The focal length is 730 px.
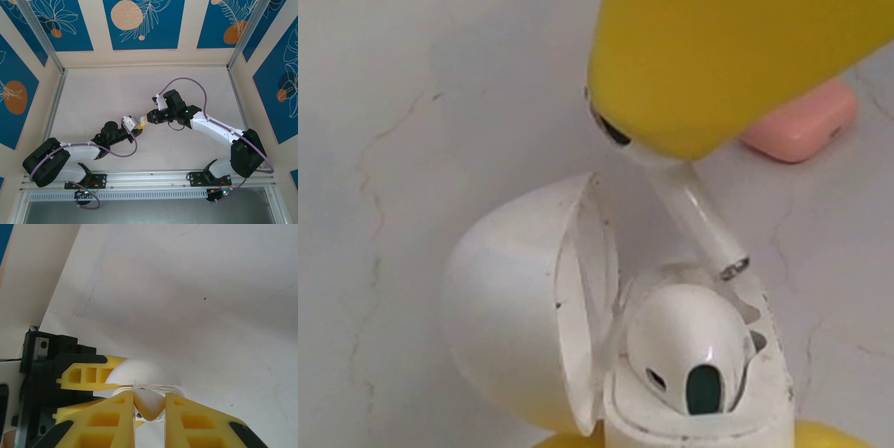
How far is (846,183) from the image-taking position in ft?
1.047

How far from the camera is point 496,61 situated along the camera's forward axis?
434 millimetres

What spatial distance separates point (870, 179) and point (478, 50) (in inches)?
9.80

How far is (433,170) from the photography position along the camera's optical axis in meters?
0.359

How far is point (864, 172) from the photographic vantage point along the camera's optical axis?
32.3 cm

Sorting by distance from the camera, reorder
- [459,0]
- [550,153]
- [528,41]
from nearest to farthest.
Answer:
[550,153], [528,41], [459,0]

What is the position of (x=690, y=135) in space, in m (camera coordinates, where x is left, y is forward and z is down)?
(-0.010, 0.078, -0.010)

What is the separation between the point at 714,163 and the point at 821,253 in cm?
7.5

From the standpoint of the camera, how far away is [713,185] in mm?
328

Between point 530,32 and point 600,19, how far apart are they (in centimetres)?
39.8

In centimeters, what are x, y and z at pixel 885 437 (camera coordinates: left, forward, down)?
(-9.3, 22.5, 6.9)

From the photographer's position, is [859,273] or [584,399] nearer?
[584,399]

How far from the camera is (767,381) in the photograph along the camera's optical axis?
2.90 inches

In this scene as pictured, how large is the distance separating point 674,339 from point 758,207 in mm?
251

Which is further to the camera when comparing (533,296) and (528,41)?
(528,41)

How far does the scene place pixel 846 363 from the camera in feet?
0.812

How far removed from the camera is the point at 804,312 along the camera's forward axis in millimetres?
268

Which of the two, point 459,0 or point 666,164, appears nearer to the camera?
point 666,164

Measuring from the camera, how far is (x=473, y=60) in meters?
0.438

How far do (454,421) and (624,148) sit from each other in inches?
7.44

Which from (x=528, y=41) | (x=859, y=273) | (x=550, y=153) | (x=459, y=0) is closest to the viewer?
(x=859, y=273)

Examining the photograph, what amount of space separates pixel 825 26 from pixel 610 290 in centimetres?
4.0

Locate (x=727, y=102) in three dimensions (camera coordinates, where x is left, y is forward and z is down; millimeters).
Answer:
(-13, 73, -12)
